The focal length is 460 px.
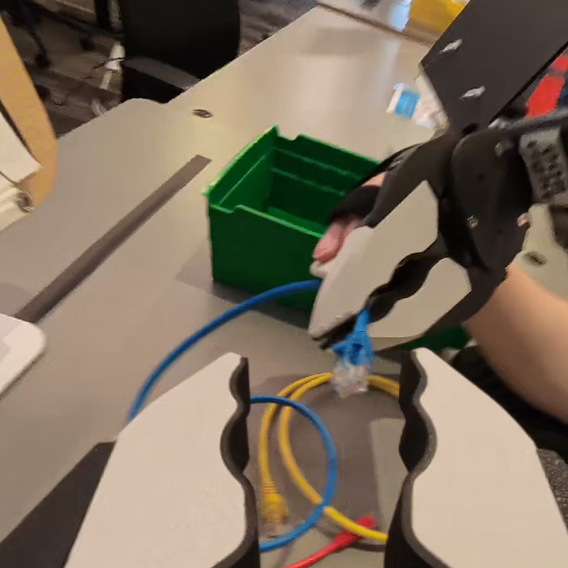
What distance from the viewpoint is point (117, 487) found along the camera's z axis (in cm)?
7.9

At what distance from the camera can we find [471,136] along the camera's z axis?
0.805 ft

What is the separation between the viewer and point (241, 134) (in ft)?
2.807

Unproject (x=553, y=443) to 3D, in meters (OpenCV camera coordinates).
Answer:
(0.264, 0.153, 0.405)

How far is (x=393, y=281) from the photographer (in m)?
0.248

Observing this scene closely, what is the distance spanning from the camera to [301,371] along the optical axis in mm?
450

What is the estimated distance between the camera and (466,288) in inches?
9.73

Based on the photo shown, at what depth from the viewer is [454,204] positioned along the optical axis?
243 millimetres

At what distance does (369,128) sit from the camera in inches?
42.83

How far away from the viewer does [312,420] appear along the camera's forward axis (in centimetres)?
36.5

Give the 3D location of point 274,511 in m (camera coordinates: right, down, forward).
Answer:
(-0.007, 0.167, 0.315)

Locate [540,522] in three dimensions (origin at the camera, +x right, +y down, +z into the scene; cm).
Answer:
(4.2, 3.8, 6.5)
